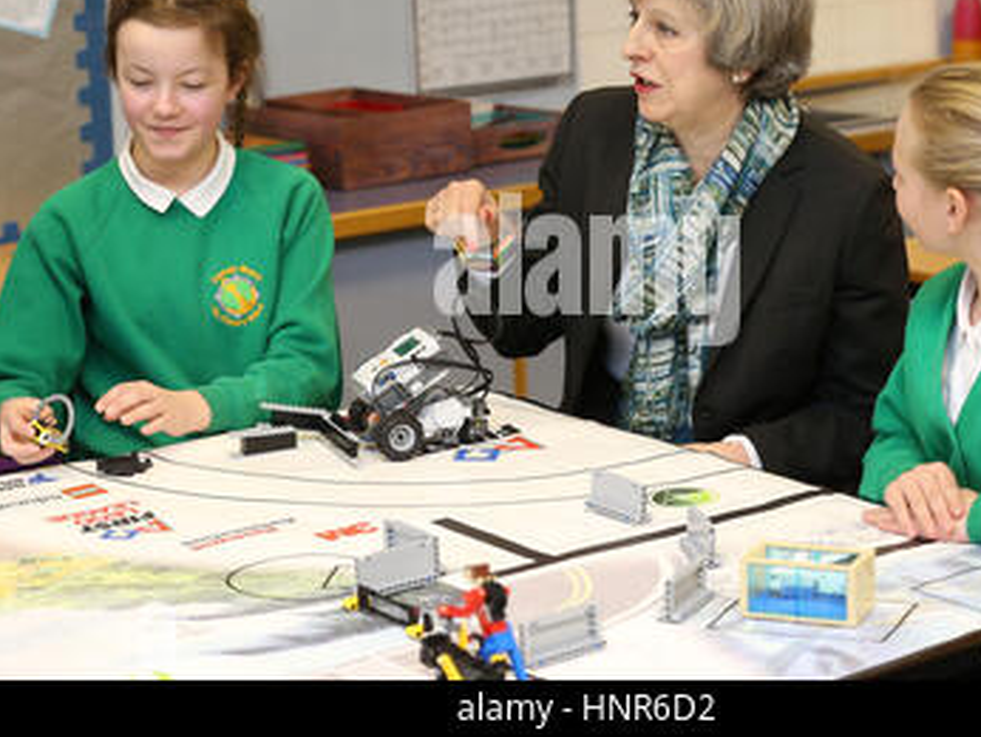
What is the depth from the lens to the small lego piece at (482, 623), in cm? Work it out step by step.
Edge pixels: (447, 603), (527, 679)
Actual size across the view ≈ 8.0 cm
Size in the image = √((527 − 447)² + (679 − 603)²) = 110 px
Focal length ≈ 1900 px
Depth = focal length × actual size ÷ size in the image = 1900 × 8.0 ÷ 110 = 138.2 cm
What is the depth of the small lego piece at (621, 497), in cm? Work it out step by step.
Edge pixels: (587, 499), (648, 498)
Actual size across the view ≈ 5.7 cm
Size in the image = √((648 − 587)² + (499 − 498)²) = 61 px
Depth = focal length × actual size ÷ size in the image = 1900 × 5.7 ÷ 61 = 177.5 cm
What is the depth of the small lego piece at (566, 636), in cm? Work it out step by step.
Edge pixels: (519, 647), (600, 624)
Actual size across the view ≈ 6.3 cm
Size in the image = √((600 − 519)² + (647 − 624)²) = 84 px
Depth = focal length × actual size ÷ size in the image = 1900 × 6.3 ÷ 84 = 142.5 cm
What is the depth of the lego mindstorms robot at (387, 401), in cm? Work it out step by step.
Edge pixels: (274, 424), (492, 372)
Actual size across the view ≈ 23.7 cm
Size in the image = √((492 − 274)² + (424 − 372)²) = 224 px
Depth = focal length × actual size ÷ size in the image = 1900 × 23.7 ÷ 224 = 201.0 cm
